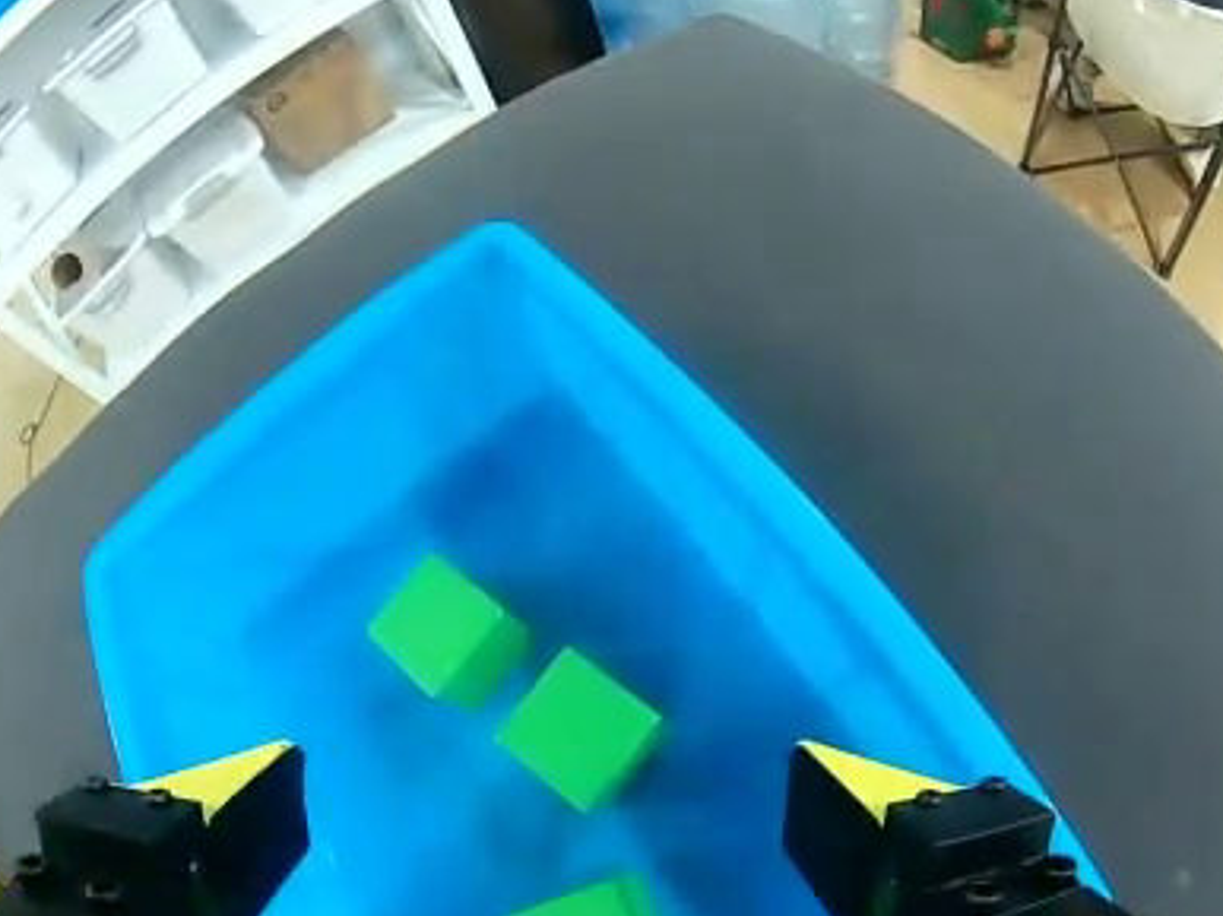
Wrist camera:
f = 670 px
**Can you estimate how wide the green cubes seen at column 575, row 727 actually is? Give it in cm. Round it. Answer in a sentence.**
The estimated width of the green cubes seen at column 575, row 727 is 3 cm.

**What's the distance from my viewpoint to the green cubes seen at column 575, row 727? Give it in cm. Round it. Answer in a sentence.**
Relative to the camera, the green cubes seen at column 575, row 727 sits at a depth of 15 cm.

